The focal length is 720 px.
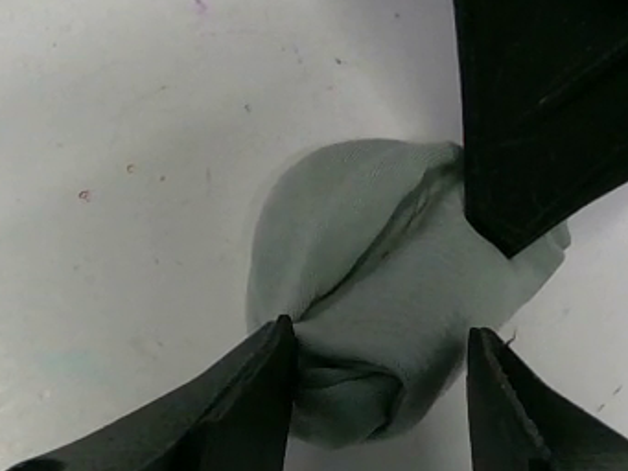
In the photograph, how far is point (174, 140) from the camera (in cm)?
18.1

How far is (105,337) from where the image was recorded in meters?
0.17

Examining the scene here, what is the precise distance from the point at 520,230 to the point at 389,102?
0.186ft

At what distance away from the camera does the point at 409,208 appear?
6.70 inches

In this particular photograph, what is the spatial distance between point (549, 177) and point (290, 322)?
65 mm

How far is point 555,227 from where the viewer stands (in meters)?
0.18

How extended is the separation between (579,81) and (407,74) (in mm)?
73

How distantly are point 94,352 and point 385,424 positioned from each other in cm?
6.6

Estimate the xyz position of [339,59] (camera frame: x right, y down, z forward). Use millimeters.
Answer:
(8, -48, 199)

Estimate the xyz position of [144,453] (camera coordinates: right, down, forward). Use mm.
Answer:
(-19, 24, 83)

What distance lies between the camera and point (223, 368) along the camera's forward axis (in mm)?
116

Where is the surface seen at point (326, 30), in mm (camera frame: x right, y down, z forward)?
(4, -56, 200)

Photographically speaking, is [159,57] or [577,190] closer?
[577,190]

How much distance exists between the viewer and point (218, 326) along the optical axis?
6.79 inches

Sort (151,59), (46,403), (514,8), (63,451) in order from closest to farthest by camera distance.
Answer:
(63,451)
(514,8)
(46,403)
(151,59)

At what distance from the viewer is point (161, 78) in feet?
0.60

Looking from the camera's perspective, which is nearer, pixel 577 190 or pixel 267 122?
pixel 577 190

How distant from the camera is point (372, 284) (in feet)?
0.53

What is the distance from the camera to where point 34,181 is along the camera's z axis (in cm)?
17.0

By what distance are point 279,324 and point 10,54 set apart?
9.2 centimetres

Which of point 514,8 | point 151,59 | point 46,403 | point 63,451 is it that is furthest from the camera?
point 151,59

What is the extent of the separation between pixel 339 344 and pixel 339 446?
0.077 feet

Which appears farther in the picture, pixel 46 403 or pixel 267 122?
pixel 267 122
